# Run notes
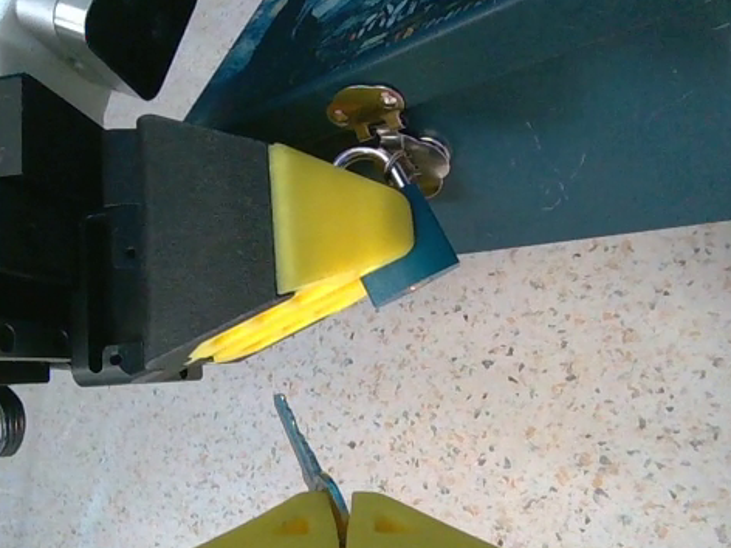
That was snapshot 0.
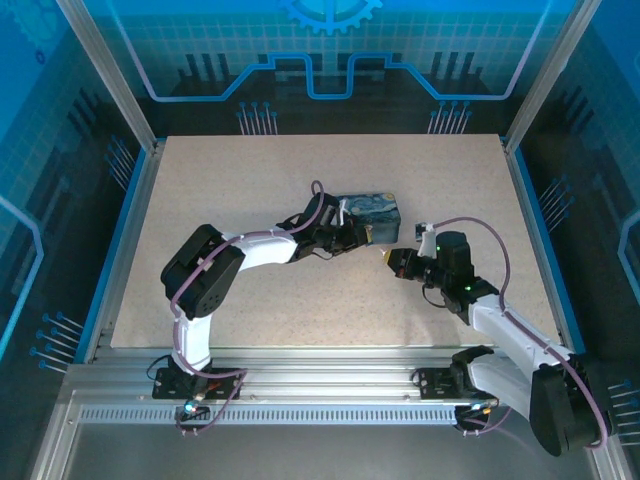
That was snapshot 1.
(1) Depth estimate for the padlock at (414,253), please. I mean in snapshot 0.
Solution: 15.4cm
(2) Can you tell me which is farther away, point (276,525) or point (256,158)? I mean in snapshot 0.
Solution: Point (256,158)
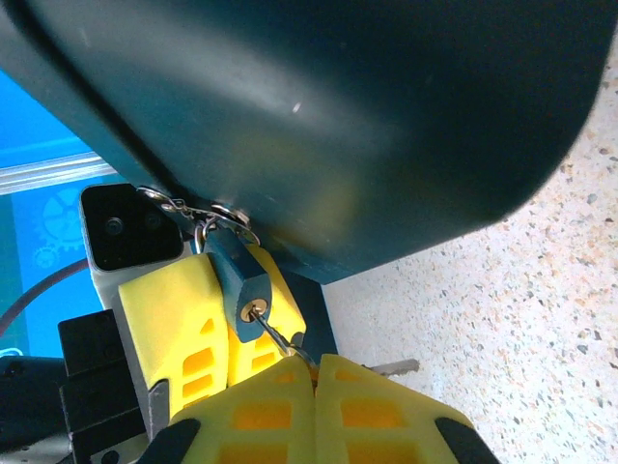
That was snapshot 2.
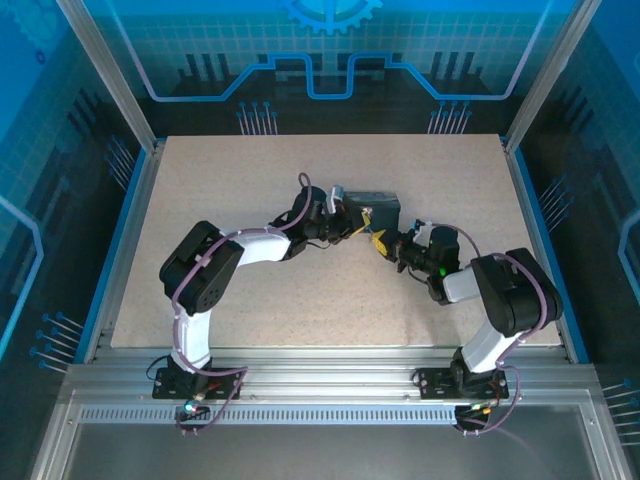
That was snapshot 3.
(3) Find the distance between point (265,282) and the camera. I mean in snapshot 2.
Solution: 9.9cm
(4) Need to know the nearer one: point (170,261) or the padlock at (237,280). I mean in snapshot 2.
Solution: The padlock at (237,280)
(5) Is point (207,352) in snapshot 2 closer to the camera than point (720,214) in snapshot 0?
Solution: Yes
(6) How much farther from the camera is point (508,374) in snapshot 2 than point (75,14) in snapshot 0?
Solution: 3.3cm
